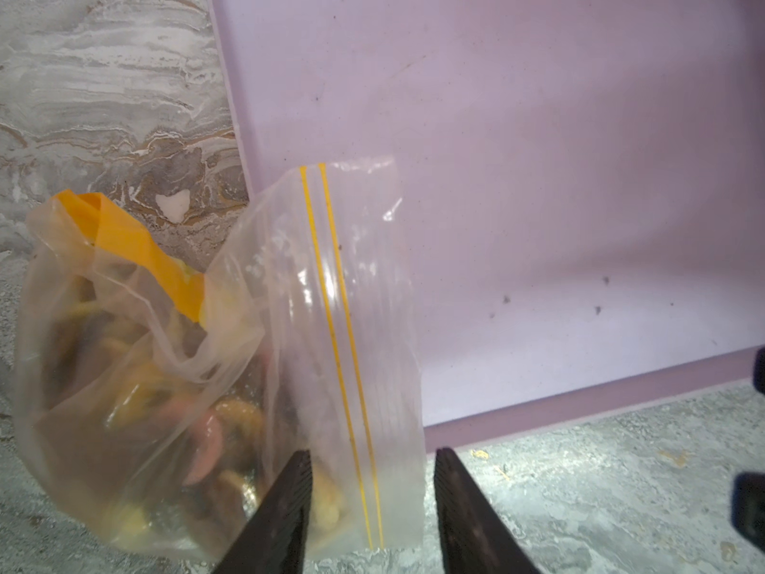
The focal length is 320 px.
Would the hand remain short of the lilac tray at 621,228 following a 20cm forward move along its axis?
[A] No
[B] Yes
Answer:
[A]
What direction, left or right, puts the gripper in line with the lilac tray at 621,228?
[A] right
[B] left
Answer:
[A]
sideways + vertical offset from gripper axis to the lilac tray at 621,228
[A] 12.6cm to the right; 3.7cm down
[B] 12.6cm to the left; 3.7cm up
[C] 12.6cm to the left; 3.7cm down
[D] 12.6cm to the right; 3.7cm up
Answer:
[D]
